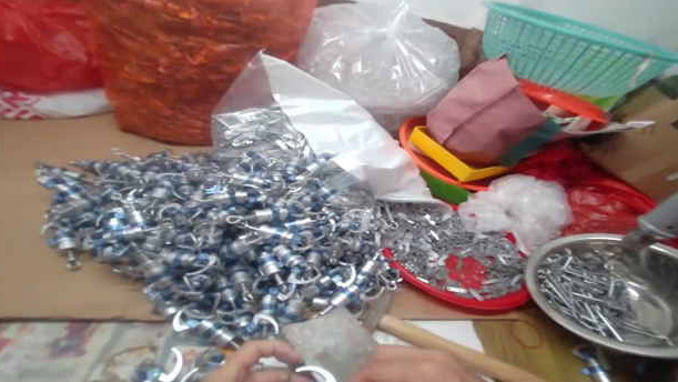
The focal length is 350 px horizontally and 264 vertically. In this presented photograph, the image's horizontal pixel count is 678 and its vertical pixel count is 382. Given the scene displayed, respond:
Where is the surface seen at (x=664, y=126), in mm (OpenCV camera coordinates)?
(443, -116, 437)

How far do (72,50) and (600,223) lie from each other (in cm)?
85.4

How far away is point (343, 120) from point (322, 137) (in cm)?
5.4

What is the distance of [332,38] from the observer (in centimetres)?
54.0

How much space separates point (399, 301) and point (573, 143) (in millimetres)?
429

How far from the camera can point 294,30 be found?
1.706 ft

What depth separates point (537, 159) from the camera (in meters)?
0.54

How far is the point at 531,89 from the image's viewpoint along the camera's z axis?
0.48 metres

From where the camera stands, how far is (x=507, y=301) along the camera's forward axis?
404 millimetres

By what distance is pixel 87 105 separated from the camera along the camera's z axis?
630mm

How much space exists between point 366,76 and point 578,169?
395 mm

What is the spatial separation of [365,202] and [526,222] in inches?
9.41

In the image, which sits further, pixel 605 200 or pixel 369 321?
pixel 605 200

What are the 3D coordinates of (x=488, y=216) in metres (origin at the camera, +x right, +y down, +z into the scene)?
(0.227, 0.052, 0.510)

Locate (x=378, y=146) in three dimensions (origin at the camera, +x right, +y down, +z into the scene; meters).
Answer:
(0.063, -0.090, 0.541)

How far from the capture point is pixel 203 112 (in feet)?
1.88

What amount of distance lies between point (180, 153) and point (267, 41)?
24.9 cm

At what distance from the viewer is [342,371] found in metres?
0.28

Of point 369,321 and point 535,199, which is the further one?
point 535,199

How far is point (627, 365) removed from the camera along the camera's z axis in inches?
14.33
